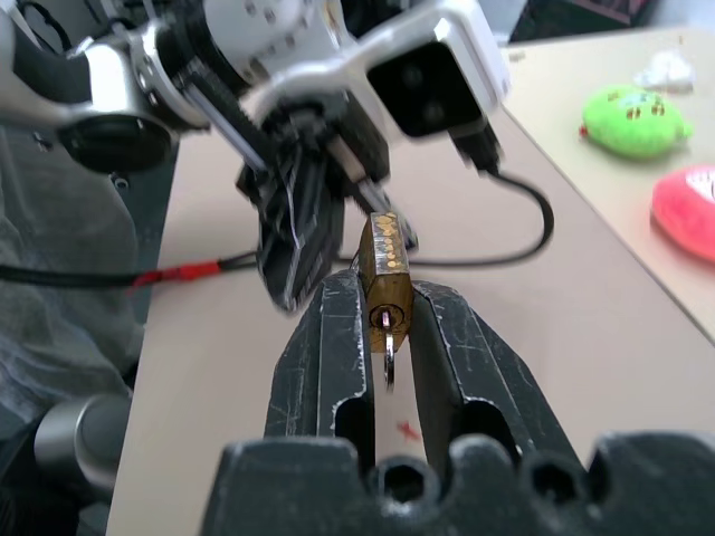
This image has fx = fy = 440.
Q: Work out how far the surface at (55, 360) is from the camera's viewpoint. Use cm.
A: about 69.2 centimeters
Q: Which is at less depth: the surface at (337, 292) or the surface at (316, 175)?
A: the surface at (337, 292)
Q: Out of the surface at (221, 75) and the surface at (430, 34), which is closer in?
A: the surface at (430, 34)
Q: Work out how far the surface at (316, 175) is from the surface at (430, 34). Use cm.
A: about 6.3 centimeters
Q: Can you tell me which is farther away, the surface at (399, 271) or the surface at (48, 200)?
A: the surface at (48, 200)
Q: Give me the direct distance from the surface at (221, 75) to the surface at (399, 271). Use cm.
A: about 21.7 centimeters
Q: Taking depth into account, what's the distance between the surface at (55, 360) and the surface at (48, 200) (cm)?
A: about 25.0 centimeters
